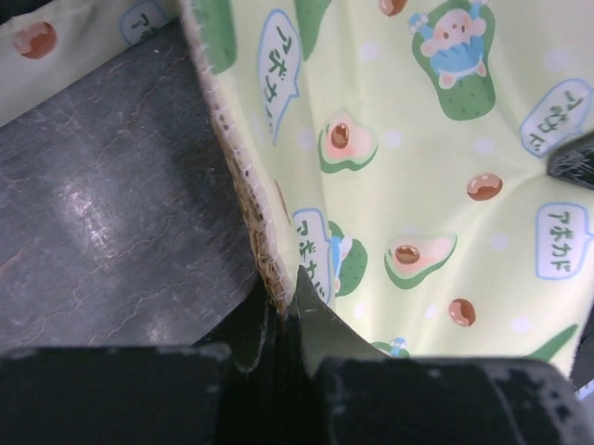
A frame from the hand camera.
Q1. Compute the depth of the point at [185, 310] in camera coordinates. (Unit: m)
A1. 0.248 m.

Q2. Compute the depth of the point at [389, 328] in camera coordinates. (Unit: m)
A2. 0.250 m.

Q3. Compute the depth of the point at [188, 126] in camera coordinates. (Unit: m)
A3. 0.229 m.

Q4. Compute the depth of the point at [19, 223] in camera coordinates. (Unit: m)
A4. 0.210 m.

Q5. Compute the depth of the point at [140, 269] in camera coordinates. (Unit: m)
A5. 0.235 m.

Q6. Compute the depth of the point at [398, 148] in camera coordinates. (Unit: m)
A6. 0.222 m.

